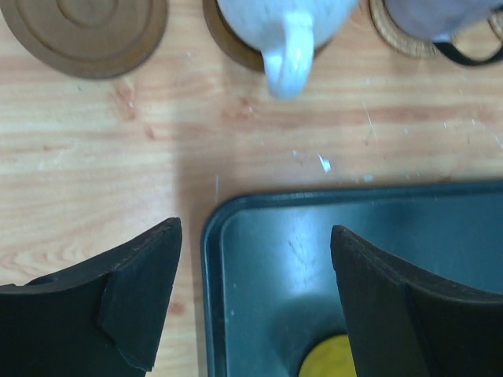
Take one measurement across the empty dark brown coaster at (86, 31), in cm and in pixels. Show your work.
Physical span ≈ 9.5 cm
Edge pixels: (17, 39), (160, 39)
Apparent span = 160 - 17 = 143 px
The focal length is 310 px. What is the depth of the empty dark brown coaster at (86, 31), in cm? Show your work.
Depth = focal length · physical span / apparent span = 310 · 9.5 / 143 = 20.6 cm
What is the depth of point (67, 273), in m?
0.080
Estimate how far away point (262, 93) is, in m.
0.248
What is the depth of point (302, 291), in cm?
26.7
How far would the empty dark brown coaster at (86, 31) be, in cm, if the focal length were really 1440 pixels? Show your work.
Depth = focal length · physical span / apparent span = 1440 · 9.5 / 143 = 95.7 cm
